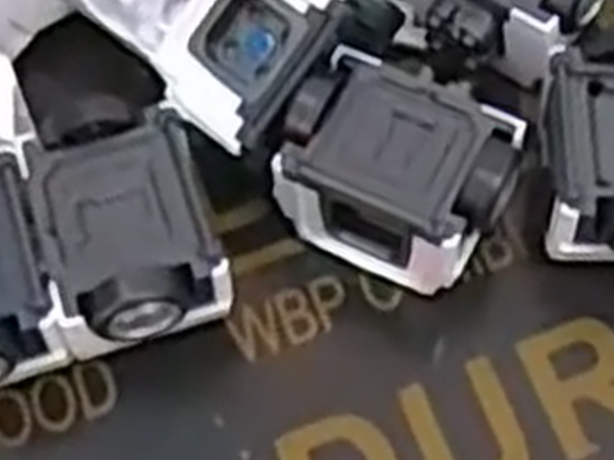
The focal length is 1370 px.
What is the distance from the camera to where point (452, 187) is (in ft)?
1.161

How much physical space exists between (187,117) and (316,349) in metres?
0.072

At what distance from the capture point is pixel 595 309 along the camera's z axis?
382 millimetres

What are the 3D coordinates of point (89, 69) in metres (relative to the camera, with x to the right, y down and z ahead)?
(-0.067, -0.050, 0.431)

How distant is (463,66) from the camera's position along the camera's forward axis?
40.4cm

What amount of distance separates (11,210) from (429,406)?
120 millimetres

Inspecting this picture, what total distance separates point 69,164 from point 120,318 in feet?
0.153

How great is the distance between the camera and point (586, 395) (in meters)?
0.369

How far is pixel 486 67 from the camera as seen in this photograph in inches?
16.18

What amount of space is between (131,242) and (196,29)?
0.063 meters

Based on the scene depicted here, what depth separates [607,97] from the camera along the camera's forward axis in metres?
0.370

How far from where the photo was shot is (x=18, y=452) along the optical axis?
1.211 ft

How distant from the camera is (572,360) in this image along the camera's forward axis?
374 mm

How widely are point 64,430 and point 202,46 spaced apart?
0.355 feet

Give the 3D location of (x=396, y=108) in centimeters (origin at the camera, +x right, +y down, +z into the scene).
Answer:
(2.4, -3.3, 36.6)

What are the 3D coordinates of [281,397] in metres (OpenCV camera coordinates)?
(-0.006, 0.044, 0.373)

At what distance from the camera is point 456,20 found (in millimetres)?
393

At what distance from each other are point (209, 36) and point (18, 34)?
72 mm
